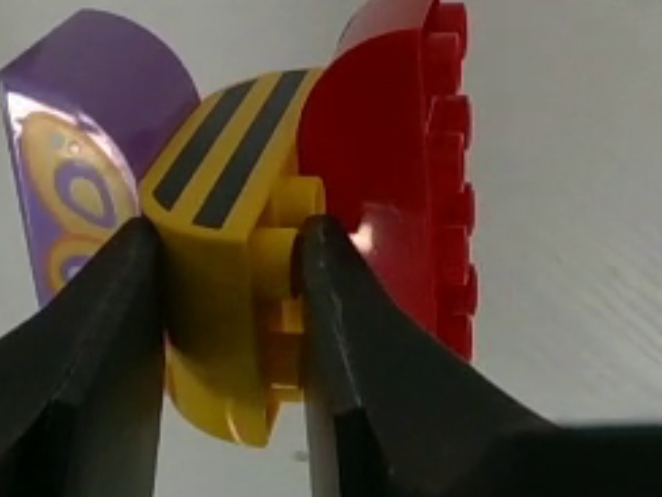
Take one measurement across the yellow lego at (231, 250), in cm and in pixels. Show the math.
Actual span ≈ 5.3 cm
Edges: (231, 88), (231, 441)
Apparent span = 441 − 88 = 353 px
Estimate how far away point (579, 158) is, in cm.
27.0
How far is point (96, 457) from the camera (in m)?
0.092
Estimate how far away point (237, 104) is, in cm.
16.5
